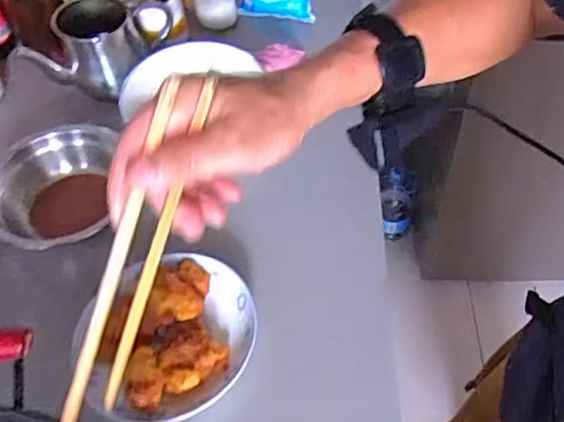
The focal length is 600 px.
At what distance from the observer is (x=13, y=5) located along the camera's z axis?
36.46 inches

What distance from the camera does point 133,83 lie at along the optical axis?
0.857m

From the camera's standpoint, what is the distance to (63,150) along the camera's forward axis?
32.06 inches

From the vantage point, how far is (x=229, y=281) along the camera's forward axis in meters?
0.701

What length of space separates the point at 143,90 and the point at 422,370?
890mm

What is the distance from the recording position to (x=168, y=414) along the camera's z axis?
627 millimetres

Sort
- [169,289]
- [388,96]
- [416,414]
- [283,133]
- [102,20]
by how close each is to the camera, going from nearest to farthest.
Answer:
[283,133], [388,96], [169,289], [102,20], [416,414]

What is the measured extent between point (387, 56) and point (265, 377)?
1018 millimetres

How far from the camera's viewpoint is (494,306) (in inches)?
55.11

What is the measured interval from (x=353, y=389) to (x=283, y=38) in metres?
0.770

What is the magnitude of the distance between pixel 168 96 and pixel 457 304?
117.6 cm

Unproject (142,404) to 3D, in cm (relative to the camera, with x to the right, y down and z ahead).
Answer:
(-12.5, 18.0, 61.8)

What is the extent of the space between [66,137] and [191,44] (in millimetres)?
202

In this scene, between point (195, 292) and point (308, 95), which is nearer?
point (308, 95)

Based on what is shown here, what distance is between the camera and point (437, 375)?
4.490ft

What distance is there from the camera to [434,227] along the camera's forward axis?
1.346 meters

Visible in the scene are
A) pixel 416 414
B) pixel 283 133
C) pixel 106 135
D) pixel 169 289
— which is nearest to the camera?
pixel 283 133

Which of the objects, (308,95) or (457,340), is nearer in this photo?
(308,95)

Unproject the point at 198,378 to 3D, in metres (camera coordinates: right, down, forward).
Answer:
(-0.077, 0.165, 0.639)

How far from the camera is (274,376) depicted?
131.4 cm

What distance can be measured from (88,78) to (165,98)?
1.871 ft

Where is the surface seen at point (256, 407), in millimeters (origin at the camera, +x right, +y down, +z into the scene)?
(-43, 395, 1287)

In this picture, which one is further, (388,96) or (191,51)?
(191,51)
